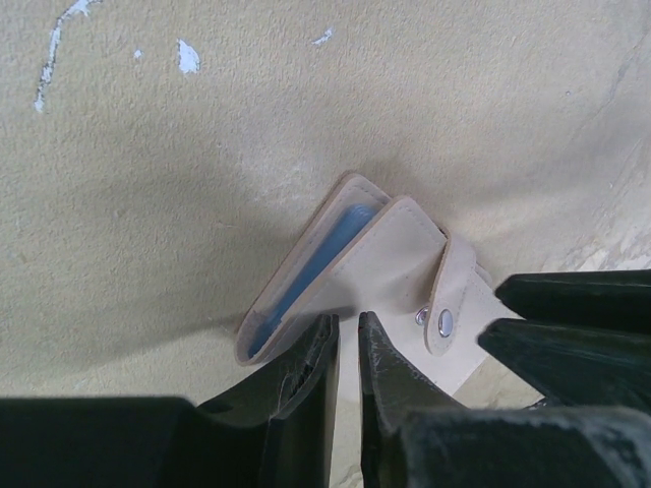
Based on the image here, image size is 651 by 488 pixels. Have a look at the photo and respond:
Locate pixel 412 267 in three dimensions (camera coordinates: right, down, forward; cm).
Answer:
(3.2, 0.9, 15.5)

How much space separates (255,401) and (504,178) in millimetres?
149

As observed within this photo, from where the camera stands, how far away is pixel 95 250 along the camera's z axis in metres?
0.121

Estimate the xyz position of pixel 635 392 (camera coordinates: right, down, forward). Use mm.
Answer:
(76, 37, 99)

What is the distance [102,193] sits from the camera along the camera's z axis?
0.379ft

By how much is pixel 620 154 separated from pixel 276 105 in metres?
0.192

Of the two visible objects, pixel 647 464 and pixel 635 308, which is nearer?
pixel 647 464

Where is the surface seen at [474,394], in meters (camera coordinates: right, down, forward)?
(0.092, 0.093, 0.260)

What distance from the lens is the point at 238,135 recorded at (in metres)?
0.124

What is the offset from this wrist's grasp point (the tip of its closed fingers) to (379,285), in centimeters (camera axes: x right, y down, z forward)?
(1.1, -1.2, 0.4)

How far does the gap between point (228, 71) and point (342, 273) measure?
0.221 ft

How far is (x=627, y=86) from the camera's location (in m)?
0.192

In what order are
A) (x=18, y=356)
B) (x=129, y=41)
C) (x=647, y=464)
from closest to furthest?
(x=647, y=464), (x=129, y=41), (x=18, y=356)

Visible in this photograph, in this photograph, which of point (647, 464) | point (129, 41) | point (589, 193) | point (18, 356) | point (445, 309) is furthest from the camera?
point (589, 193)

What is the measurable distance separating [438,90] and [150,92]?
0.295ft

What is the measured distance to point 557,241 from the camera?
0.736ft

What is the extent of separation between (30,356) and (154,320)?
31 mm

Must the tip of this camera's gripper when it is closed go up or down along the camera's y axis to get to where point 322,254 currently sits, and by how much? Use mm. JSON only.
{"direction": "up", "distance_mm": 23}

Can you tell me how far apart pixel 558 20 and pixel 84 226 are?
173mm

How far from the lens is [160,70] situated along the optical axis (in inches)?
4.27

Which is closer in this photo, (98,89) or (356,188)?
(98,89)

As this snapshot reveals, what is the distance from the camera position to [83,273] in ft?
0.402

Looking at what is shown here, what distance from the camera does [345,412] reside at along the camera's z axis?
0.203 m

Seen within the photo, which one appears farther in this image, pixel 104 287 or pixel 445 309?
pixel 445 309

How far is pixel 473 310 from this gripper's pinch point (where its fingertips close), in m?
0.064

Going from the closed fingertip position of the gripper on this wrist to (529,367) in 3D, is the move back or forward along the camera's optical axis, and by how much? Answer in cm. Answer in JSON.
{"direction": "back", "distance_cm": 2.9}

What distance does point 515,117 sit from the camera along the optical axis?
0.168 m
